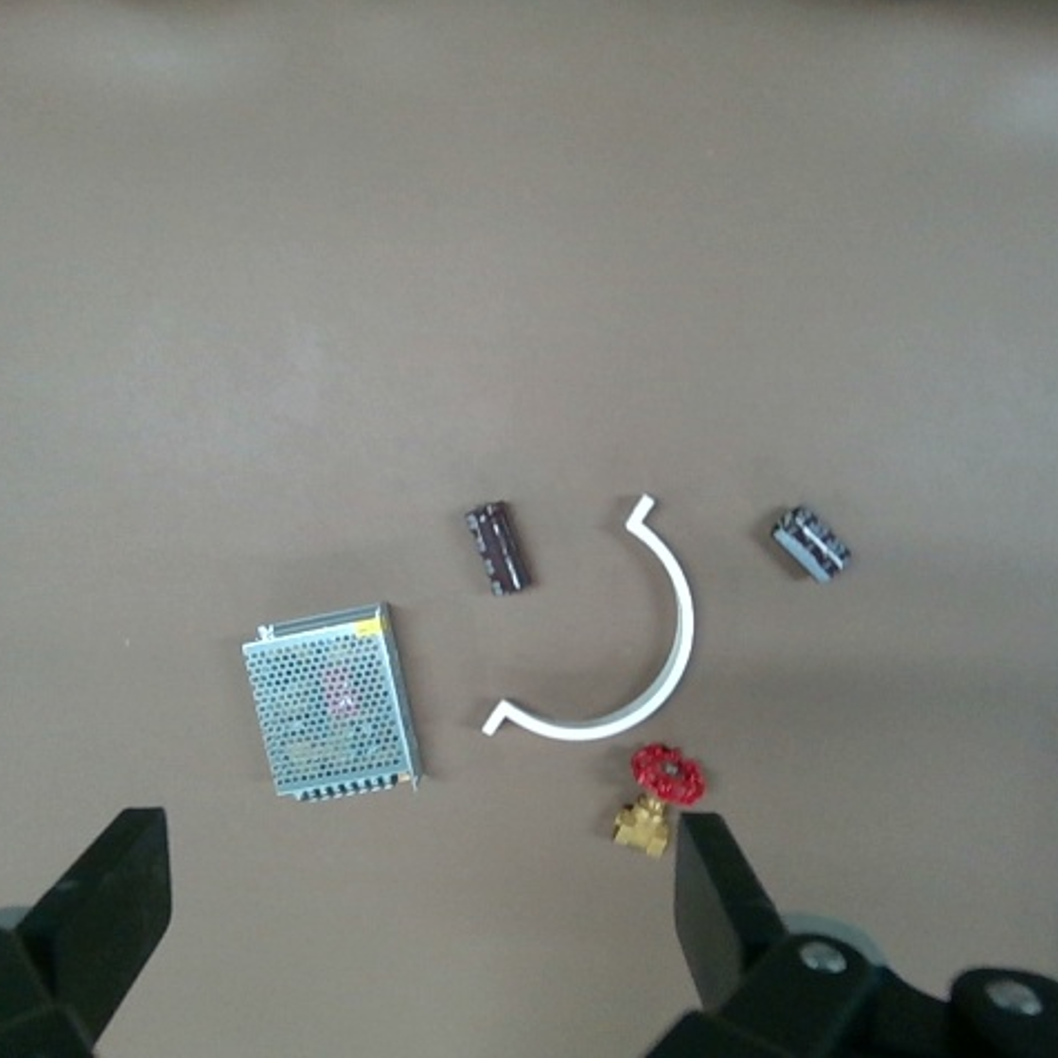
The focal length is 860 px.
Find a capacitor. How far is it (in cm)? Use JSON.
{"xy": [501, 547], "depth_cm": 59.1}
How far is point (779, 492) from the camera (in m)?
0.595
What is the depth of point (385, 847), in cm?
63.4
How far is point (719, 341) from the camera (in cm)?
59.1
